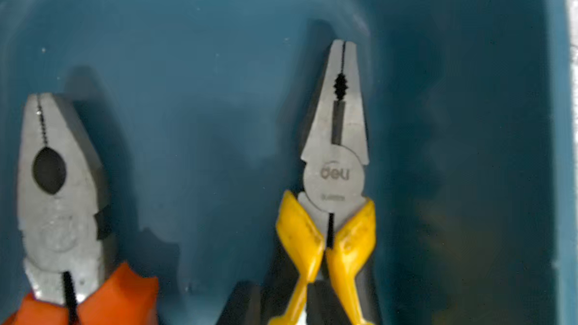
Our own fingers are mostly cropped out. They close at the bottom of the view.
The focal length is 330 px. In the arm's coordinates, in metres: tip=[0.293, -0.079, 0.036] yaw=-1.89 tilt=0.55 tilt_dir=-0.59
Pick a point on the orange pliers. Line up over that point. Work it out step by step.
Orange pliers: pixel (84, 297)
Where the gripper would land: (281, 294)
Offset right in the picture ≈ -0.060 m
Offset up in the picture ≈ -0.001 m
Picture right, in the arm's axes = (cos(yaw), sin(yaw)) = (cos(-1.89), sin(-1.89)) = (-0.314, -0.949)
Picture up, in the arm's axes = (-sin(yaw), cos(yaw)) = (0.949, -0.314)
Move = offset right × picture right + offset up × picture up = -0.060 × (-0.314, -0.949) + (-0.001) × (0.949, -0.314) = (0.018, 0.057) m
New position = tip + move = (0.293, -0.079) + (0.018, 0.057) = (0.311, -0.022) m
Distance to move = √(0.018² + 0.057²) = 0.060 m
Lined up already (within 0.02 m)? 0.060 ≥ 0.02, so no
